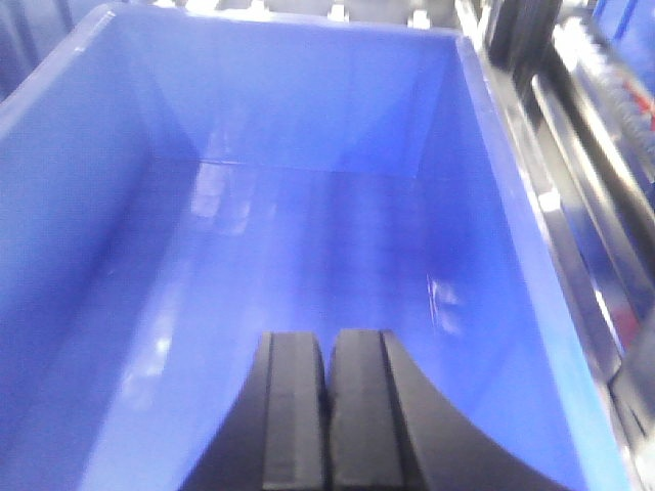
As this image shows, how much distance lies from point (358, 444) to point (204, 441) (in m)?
0.307

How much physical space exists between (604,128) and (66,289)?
2.082 ft

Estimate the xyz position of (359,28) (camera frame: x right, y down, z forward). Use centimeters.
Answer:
(3.2, -19.3, 49.1)

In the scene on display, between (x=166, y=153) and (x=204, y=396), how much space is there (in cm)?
30.5

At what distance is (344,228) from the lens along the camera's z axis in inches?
20.46

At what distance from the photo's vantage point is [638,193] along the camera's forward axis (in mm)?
569

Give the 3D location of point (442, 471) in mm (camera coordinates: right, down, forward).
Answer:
(16, 33, 70)

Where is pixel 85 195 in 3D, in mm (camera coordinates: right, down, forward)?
(-206, -28, 438)

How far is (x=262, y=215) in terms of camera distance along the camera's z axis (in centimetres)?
52.7

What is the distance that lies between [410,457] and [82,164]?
16.72 inches

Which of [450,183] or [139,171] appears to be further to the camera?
[139,171]

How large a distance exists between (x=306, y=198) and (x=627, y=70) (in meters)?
0.593

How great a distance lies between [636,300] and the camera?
0.470 m

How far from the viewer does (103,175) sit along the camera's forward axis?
1.542ft

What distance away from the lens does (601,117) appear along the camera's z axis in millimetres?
668

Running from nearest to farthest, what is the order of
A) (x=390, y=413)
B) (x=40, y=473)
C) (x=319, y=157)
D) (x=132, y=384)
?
(x=390, y=413), (x=40, y=473), (x=132, y=384), (x=319, y=157)

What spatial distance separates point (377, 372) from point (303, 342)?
1.6cm

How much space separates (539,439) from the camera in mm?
240

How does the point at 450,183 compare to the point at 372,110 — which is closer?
the point at 450,183

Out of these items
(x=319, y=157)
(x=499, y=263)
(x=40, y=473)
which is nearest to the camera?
(x=499, y=263)

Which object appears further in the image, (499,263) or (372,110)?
(372,110)

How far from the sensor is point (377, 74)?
529mm

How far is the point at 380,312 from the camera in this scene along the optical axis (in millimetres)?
444
